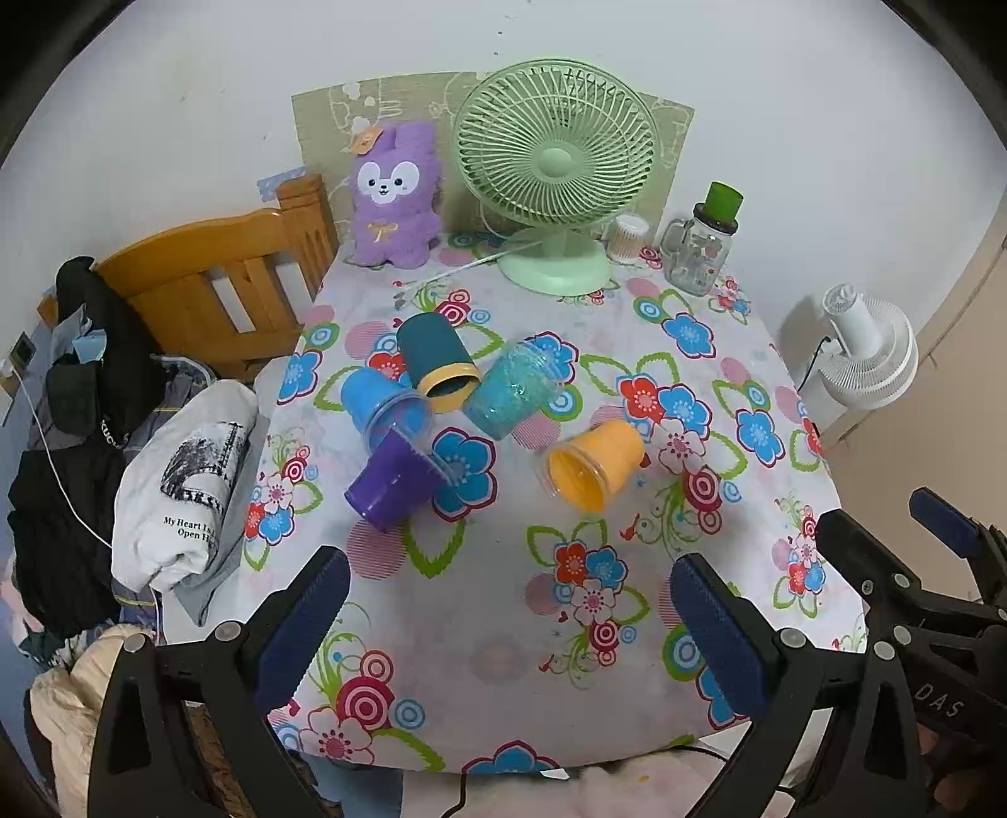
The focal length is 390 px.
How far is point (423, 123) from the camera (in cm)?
40.5
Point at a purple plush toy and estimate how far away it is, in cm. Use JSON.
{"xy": [393, 180], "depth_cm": 42.8}
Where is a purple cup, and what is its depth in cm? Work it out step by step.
Position in the image: (400, 478)
Edges: (367, 462), (418, 506)
Apparent span = sqrt((418 - 367)^2 + (506 - 462)^2) = 67 px
Real span ≈ 5.7 cm
Depth = focal length * real span / apparent span = 390 * 5.7 / 67 = 33.2 cm
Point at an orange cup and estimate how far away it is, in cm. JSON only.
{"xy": [617, 455], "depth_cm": 32.5}
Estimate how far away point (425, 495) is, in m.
0.32
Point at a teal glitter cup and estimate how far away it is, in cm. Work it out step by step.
Position in the image: (522, 379)
Edges: (485, 432), (545, 353)
Apparent span = sqrt((545 - 485)^2 + (432 - 353)^2) = 99 px
Real span ≈ 9.5 cm
Depth = focal length * real span / apparent span = 390 * 9.5 / 99 = 37.4 cm
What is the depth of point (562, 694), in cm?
27.3
